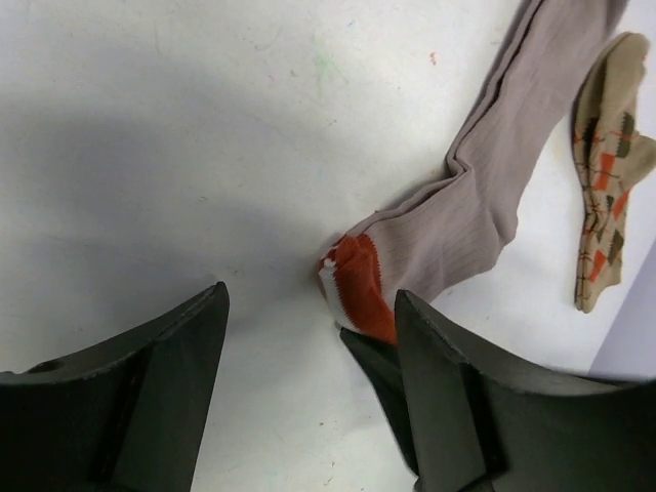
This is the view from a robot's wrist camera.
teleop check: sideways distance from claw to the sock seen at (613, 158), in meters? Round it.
right: 0.25m
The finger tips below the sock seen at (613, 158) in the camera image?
yes
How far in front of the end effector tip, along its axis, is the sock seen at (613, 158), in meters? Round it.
0.20m
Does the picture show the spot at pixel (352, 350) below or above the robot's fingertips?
below
